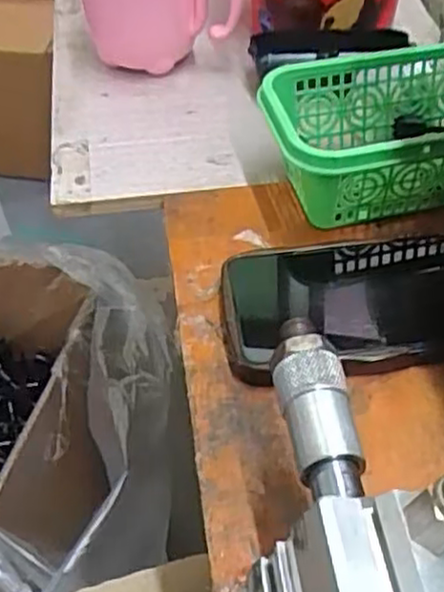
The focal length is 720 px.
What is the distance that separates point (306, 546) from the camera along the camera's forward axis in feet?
0.577

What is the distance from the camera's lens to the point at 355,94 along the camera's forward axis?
1.391ft

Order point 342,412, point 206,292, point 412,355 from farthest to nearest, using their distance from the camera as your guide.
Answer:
point 206,292, point 412,355, point 342,412

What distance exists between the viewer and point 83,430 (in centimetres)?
68.2

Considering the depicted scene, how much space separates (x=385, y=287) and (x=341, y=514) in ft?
1.158

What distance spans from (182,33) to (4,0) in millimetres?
1225

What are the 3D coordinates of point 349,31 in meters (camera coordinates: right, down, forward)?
(0.091, -0.186, 0.513)

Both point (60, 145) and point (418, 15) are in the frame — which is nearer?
point (60, 145)

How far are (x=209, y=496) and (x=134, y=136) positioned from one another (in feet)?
0.891

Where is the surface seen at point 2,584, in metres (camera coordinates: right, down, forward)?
(-0.174, 0.230, 0.569)

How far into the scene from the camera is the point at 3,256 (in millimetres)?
790

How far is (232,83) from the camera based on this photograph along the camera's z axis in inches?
20.04

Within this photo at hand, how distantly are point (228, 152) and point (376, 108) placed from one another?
0.094 metres

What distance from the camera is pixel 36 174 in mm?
1640

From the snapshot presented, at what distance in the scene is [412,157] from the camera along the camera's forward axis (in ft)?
1.172

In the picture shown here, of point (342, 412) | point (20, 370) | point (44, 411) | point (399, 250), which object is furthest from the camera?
point (20, 370)

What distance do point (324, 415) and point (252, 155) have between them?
265mm

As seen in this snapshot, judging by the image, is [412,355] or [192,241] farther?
[192,241]

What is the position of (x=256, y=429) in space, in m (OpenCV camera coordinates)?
(0.015, 0.058, 0.304)

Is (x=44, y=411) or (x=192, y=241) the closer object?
(x=192, y=241)

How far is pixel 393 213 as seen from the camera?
0.398m

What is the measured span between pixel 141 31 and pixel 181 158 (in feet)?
0.391

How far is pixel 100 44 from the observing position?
54.2 centimetres
